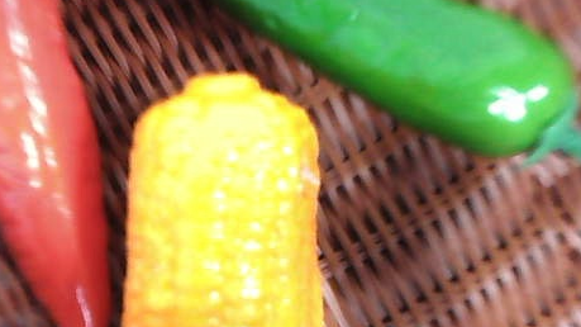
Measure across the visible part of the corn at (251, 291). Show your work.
Actual size ~ 4.5 cm
Edge pixels: (124, 293), (321, 291)
Apparent size = sqrt((321 - 124)**2 + (293 - 291)**2) = 197 px
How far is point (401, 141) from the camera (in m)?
0.162
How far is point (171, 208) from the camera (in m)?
0.119
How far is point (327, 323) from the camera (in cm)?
15.9
